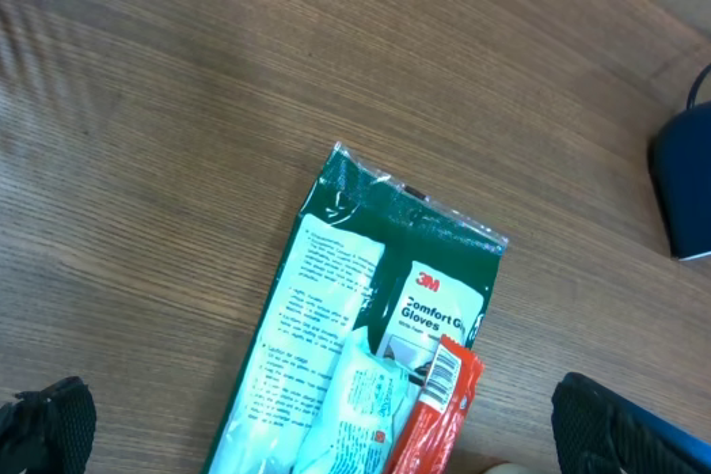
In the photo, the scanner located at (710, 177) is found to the right of the gripper.
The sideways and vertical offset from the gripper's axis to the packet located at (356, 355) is 1.8 cm right and 8.2 cm down.
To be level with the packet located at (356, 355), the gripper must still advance 11.3 cm.
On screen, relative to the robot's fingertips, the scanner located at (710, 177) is higher.
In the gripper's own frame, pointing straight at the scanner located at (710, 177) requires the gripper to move down.
